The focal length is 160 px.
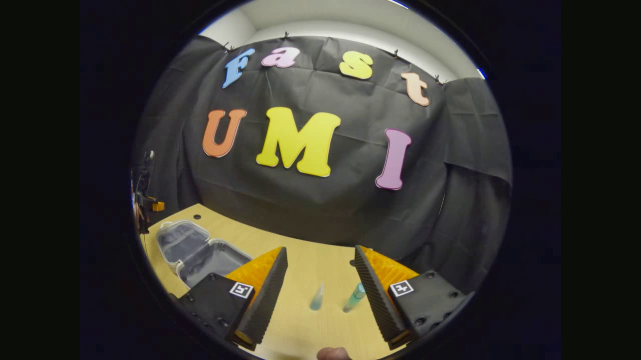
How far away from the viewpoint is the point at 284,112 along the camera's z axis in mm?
669

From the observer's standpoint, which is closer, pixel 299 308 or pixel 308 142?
pixel 299 308

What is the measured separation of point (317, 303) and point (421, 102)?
112.5 cm

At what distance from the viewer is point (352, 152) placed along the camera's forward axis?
2.303ft

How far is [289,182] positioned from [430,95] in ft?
3.258

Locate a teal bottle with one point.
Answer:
[355, 296]

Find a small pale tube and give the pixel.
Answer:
(317, 299)

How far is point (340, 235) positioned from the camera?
796mm

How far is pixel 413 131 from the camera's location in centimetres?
67.1

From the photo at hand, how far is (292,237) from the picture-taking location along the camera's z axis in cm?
80.1

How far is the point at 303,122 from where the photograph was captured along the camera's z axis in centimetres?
68.6

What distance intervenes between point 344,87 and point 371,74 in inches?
8.03

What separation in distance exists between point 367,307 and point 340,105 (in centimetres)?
92.9

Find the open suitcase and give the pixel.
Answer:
(200, 250)

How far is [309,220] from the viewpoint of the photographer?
78.3cm

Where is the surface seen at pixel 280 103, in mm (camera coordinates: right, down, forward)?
(-182, -494, 654)

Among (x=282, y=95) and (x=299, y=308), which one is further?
(x=282, y=95)

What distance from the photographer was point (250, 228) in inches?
30.48

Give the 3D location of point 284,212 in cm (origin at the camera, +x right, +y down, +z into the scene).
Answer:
(-16.4, 9.4, 77.9)
